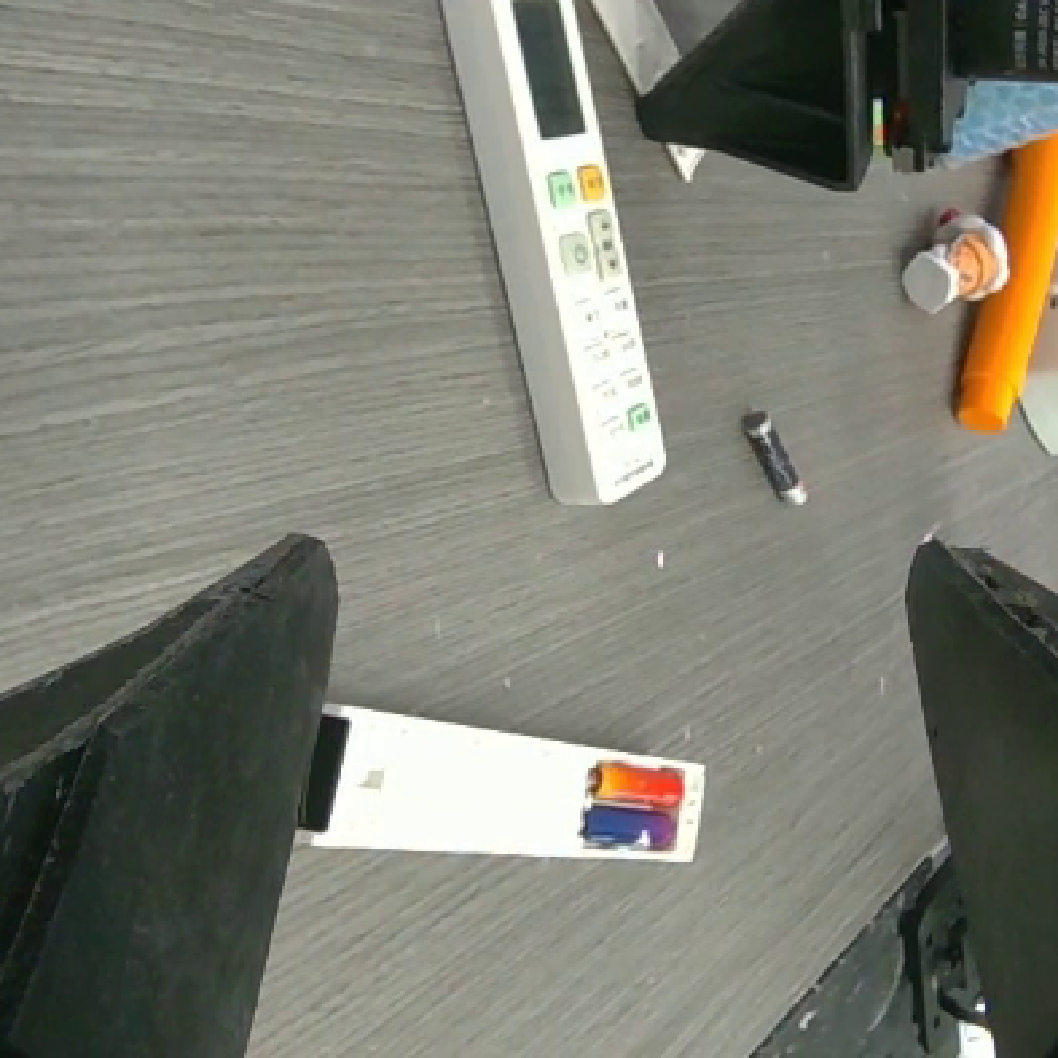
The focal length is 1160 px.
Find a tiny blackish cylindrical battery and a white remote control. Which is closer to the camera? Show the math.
Tiny blackish cylindrical battery: pixel (761, 433), depth: about 43.4 cm
White remote control: pixel (508, 9), depth: about 30.8 cm
Compare the depths: 30.8 < 43.4
Answer: white remote control
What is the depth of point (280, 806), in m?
0.121
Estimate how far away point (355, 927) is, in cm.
27.7
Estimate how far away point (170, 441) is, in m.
0.243
